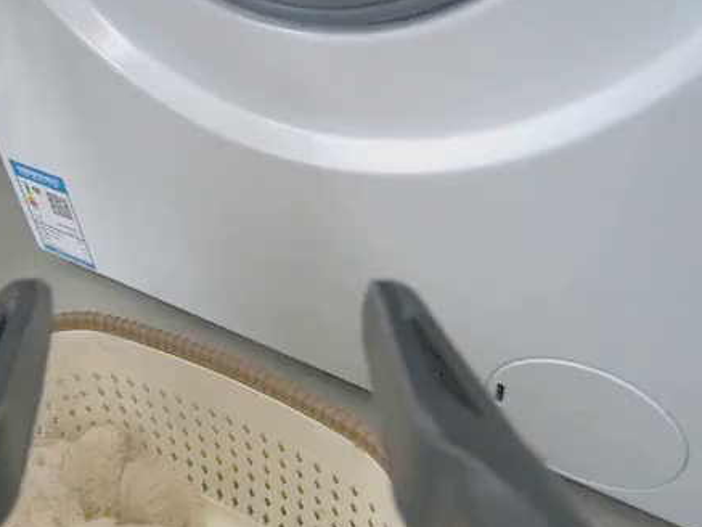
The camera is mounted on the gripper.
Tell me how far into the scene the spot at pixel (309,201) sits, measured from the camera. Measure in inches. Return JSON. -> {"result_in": 19.5}
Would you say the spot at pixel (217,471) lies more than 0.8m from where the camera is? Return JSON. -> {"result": false}
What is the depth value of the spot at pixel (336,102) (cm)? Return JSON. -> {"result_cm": 45.5}
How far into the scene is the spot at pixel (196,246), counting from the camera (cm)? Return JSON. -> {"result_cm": 58.5}
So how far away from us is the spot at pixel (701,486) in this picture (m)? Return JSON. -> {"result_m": 0.499}
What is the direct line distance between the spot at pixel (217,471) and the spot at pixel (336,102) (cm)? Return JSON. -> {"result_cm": 25.6}
